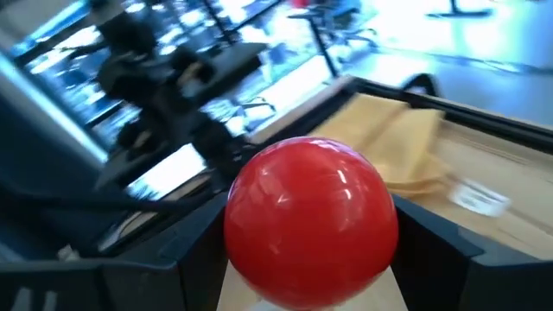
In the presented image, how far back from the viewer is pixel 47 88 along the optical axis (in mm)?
2890

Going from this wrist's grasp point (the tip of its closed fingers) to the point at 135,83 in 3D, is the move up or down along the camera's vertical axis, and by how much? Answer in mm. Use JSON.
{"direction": "up", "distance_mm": 112}

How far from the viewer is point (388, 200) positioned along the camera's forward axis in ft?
0.29

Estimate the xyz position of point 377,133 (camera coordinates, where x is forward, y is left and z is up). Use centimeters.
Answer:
(51.7, -17.8, 4.5)

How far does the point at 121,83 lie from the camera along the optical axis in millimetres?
341

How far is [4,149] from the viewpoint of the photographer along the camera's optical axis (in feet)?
7.03

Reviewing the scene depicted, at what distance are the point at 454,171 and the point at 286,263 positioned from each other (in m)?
0.39

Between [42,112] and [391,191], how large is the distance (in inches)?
137.00

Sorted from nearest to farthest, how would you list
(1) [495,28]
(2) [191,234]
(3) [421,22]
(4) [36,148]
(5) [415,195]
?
1. (2) [191,234]
2. (5) [415,195]
3. (4) [36,148]
4. (1) [495,28]
5. (3) [421,22]

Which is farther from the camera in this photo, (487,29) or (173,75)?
(487,29)

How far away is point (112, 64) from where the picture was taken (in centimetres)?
34.0

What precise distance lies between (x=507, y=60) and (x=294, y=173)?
3.01m

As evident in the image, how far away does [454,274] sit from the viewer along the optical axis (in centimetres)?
6.3

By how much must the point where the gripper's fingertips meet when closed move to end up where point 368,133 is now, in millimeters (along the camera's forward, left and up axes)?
(415, -154, 64)

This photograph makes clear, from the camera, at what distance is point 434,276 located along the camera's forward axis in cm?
7.1

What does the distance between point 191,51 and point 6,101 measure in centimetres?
312.7

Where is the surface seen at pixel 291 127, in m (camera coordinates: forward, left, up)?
(0.722, -0.029, 0.078)

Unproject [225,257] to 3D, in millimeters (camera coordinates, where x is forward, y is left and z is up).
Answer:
(93, 18, -33)

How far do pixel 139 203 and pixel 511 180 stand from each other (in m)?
0.65

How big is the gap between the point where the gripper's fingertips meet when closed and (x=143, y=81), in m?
0.33

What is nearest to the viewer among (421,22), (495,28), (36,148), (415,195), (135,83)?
(135,83)

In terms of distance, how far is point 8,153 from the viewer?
213.5 cm

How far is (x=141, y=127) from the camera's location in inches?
15.70

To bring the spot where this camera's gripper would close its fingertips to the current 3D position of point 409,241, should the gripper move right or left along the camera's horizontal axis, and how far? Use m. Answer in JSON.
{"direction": "right", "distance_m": 0.027}

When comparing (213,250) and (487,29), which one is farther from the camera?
(487,29)

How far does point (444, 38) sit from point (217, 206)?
3.77m

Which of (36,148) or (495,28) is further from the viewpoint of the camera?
(495,28)
